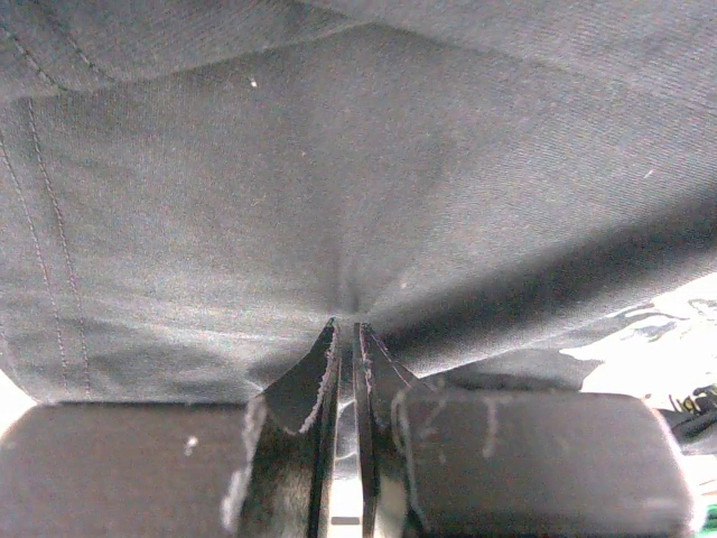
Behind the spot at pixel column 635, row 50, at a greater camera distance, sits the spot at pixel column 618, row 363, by 10.8 centimetres.
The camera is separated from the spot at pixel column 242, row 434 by 3.3 centimetres.
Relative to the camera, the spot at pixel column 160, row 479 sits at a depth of 3.0 centimetres.
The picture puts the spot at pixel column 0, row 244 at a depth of 11.6 centimetres.
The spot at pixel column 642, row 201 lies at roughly 13.0 centimetres from the camera.
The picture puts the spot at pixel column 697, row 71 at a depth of 10.0 centimetres.
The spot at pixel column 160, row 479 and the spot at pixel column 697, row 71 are 13.0 centimetres apart.
